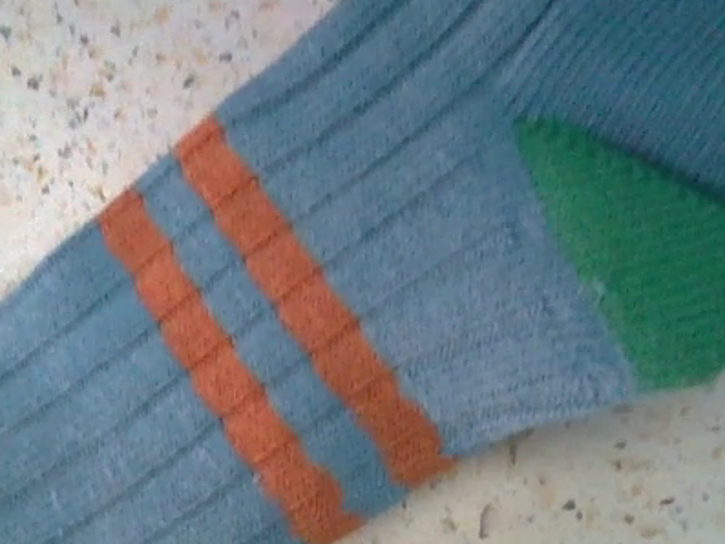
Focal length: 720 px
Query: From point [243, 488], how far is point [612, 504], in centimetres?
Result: roughly 6 cm
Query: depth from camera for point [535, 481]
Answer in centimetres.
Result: roughly 12 cm
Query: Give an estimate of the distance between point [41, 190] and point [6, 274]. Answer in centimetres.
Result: roughly 2 cm
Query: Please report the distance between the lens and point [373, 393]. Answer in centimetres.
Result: roughly 12 cm
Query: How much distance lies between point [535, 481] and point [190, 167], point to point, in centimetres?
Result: roughly 8 cm
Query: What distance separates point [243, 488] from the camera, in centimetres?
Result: roughly 12 cm
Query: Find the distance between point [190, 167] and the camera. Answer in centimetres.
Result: roughly 13 cm
